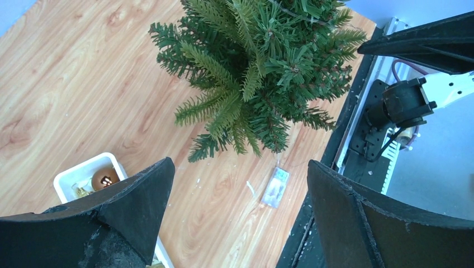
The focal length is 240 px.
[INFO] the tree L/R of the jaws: Right.
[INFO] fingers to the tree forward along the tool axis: 69 millimeters.
